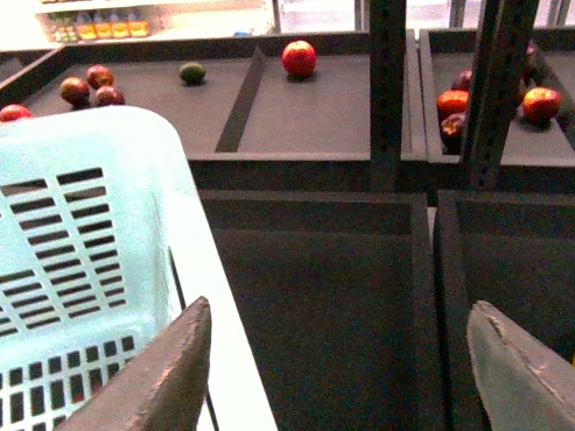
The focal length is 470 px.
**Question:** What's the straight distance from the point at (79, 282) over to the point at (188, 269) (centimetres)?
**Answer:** 16.4

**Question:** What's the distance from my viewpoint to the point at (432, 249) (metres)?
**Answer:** 0.719

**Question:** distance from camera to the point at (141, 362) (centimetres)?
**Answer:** 7.5

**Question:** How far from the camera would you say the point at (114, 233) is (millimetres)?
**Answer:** 323

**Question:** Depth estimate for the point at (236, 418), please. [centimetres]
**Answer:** 17.8

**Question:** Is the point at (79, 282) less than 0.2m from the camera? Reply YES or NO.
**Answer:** NO

